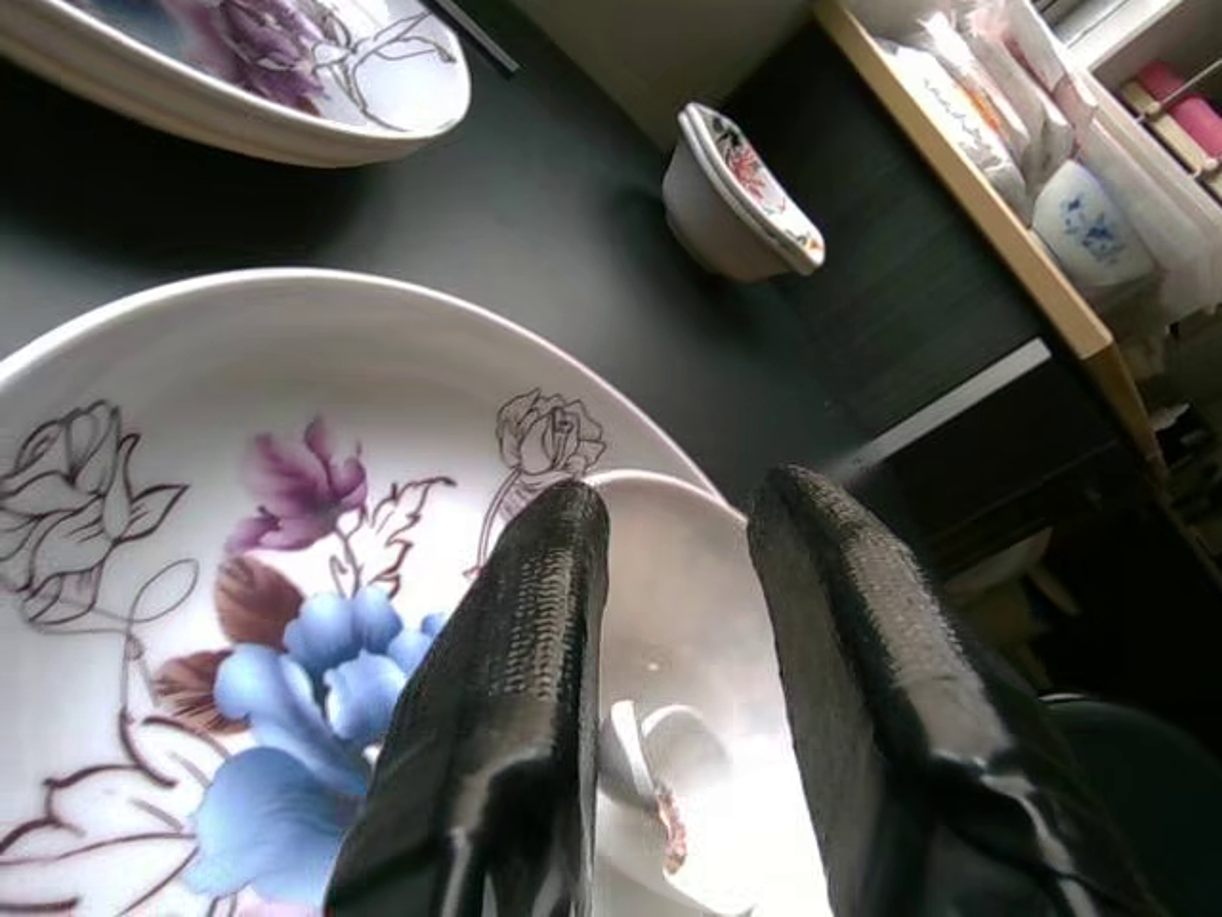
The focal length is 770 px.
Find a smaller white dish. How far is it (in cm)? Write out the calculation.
Pixel: (1089, 234)
Edge pixels: (1048, 180), (1123, 281)
Size in pixels = √((1123 - 1048)² + (281 - 180)²) = 126 px
Real size ≈ 9.6 cm
Depth = focal length · real size / size in pixels = 770 · 9.6 / 126 = 58.7 cm
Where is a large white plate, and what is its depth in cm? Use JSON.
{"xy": [291, 81], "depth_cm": 24.2}
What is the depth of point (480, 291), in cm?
27.0
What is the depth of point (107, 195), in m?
0.173
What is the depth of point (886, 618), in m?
0.066
